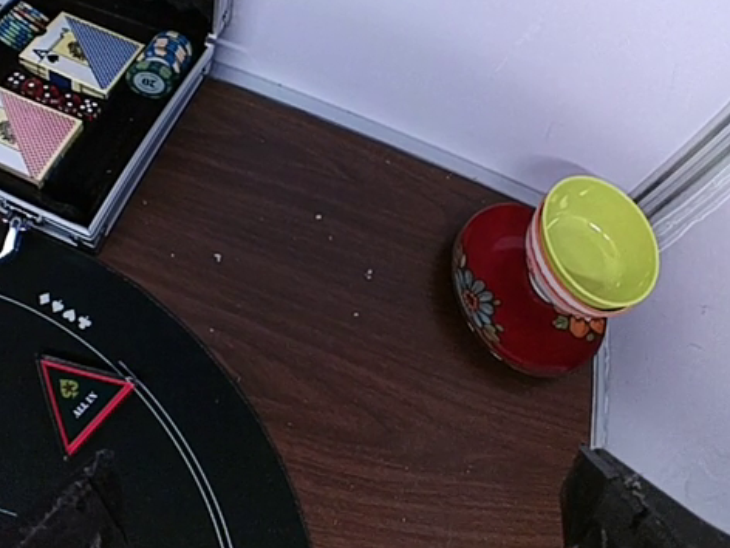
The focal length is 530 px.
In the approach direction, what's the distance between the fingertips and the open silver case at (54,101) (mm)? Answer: about 303 millimeters
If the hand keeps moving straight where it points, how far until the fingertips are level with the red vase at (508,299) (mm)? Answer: about 284 millimeters
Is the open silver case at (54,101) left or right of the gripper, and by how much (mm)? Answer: left 227 millimeters
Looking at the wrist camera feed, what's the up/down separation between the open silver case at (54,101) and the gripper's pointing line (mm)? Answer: up 20 millimeters
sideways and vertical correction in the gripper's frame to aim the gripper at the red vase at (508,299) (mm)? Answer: right 133 millimeters / down 143 millimeters
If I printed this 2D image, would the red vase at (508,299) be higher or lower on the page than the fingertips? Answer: higher
